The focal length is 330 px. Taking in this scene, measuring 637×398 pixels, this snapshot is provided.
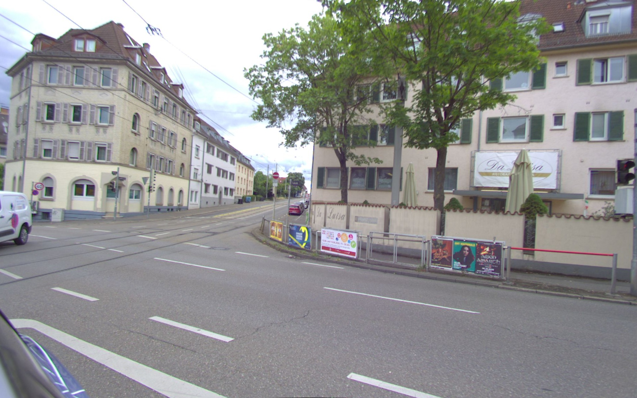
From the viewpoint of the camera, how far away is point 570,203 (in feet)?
57.7

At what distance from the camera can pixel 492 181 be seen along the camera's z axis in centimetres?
1900

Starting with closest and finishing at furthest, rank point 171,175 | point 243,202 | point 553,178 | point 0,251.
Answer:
point 0,251 → point 553,178 → point 171,175 → point 243,202

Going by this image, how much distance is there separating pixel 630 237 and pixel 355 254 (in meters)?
7.45

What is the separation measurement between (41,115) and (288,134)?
75.5 ft

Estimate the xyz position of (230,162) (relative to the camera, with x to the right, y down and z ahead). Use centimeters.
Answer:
(-1517, -622, 6016)

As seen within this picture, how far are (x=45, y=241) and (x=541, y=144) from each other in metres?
24.0

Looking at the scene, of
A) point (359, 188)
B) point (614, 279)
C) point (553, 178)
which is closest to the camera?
point (614, 279)

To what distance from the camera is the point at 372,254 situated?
42.8 feet

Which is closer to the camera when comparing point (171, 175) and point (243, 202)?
point (171, 175)

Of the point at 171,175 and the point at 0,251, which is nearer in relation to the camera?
the point at 0,251

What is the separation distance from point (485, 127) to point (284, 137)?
39.8 ft

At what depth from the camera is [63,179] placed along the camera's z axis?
27964 mm

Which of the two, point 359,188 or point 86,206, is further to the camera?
point 86,206

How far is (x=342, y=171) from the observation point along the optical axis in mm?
23502

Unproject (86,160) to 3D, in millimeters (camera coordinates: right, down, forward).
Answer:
(-19167, -3052, 27966)

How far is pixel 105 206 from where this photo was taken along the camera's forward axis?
2797 cm

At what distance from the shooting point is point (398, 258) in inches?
487

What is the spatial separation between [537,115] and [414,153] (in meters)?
6.84

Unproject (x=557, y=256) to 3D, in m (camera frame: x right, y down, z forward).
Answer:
(7.00, 1.63, 9.49)

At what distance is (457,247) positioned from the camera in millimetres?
9235

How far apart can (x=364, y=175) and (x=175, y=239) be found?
52.9 ft

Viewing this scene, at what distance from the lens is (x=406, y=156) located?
2164 centimetres
